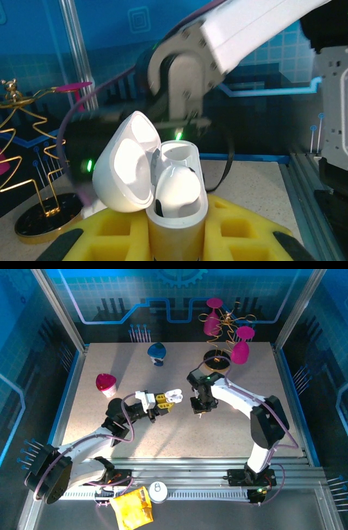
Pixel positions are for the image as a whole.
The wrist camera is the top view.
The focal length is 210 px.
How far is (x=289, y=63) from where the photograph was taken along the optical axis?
0.614 meters

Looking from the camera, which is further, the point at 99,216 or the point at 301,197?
the point at 301,197

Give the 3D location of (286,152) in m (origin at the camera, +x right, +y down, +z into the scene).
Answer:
(0.374, 0.074, 0.698)

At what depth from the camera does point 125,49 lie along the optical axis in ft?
2.454

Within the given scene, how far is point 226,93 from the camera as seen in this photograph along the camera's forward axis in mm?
694

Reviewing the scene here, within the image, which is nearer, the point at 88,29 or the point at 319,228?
the point at 319,228

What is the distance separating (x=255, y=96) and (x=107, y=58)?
538mm

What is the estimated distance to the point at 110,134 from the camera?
18.5 centimetres

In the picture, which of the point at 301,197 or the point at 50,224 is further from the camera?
the point at 301,197

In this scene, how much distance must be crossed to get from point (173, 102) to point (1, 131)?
0.589m

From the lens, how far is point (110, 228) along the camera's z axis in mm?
69

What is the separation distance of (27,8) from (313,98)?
0.893 m

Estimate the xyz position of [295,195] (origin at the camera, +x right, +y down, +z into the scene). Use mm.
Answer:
(302, 163, 519)

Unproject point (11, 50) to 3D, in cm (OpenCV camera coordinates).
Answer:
(-45.1, -22.0, 58.1)

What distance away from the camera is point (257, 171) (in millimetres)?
613

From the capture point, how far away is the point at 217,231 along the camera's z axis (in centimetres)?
6.2

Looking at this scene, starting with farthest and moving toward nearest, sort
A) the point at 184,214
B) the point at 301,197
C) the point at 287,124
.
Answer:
the point at 287,124 > the point at 301,197 > the point at 184,214

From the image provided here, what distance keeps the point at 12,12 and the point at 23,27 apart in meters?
0.040

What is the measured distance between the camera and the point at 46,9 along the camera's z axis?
2.243ft

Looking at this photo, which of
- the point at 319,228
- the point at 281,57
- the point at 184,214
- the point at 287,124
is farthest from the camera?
the point at 287,124

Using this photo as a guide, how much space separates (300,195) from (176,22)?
603mm

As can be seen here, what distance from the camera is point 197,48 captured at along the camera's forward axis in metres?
0.179

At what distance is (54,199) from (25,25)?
51.3cm
